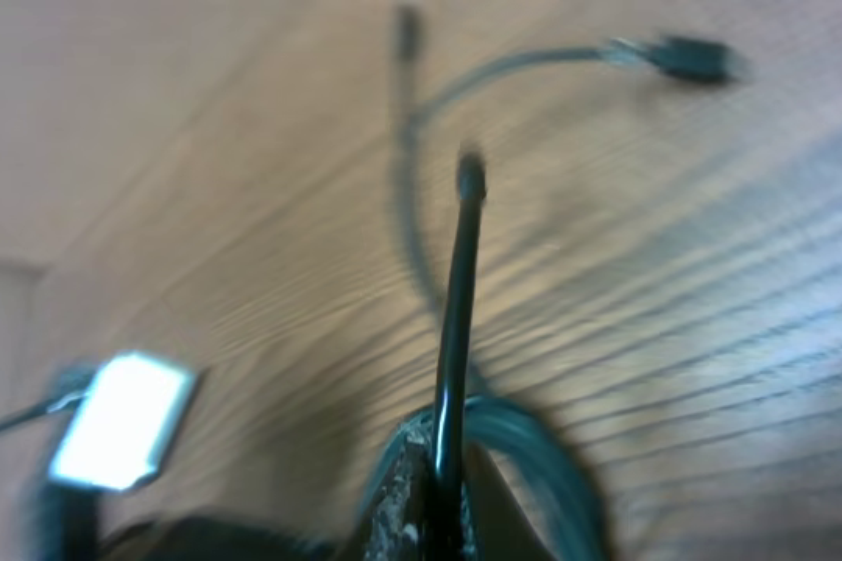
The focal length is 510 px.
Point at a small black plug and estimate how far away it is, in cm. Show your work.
Location: (689, 59)
Edges: (646, 52), (743, 68)
Apparent span = sqrt((743 - 646)^2 + (68 - 52)^2) = 98 px
Physical span ≈ 3.4 cm
Depth = focal length * physical span / apparent span = 510 * 3.4 / 98 = 17.7 cm
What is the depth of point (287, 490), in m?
0.267
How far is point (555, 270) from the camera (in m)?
0.189
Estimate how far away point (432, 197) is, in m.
0.240
